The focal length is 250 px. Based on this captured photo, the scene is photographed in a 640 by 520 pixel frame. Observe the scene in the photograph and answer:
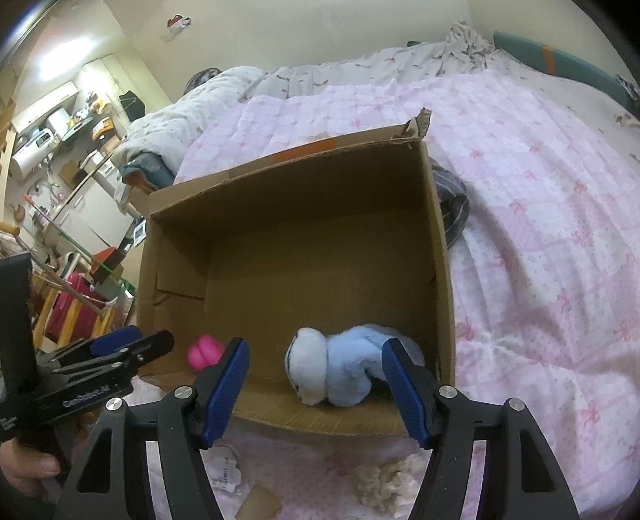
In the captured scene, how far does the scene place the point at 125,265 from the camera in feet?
5.67

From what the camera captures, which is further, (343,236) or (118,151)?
(118,151)

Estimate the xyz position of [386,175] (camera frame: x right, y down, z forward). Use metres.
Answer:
(0.051, -0.066, 0.183)

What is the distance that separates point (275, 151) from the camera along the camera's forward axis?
0.57 meters

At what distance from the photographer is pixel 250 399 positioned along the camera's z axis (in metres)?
0.18

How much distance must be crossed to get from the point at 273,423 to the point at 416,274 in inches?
6.77

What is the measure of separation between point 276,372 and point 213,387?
17.6 centimetres

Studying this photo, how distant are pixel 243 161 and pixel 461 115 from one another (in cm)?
51.2

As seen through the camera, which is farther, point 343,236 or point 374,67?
point 374,67

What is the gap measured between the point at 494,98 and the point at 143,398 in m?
0.95

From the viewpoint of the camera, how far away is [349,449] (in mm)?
163

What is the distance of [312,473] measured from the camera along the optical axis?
0.524 ft

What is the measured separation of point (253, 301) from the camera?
27.4 centimetres

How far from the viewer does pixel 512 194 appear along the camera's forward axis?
24.6 cm

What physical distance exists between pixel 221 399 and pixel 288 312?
0.595ft

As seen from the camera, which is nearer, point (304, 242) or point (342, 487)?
point (342, 487)

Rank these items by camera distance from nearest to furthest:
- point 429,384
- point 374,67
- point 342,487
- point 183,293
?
1. point 429,384
2. point 342,487
3. point 183,293
4. point 374,67

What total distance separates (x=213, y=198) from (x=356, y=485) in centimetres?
28.4

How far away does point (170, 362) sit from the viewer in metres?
0.23

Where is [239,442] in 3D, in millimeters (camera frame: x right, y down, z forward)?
(-81, 181, 194)

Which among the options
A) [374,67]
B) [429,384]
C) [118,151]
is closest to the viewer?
[429,384]

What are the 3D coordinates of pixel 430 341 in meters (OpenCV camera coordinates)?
(0.097, 0.070, 0.195)

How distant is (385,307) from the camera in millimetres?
221
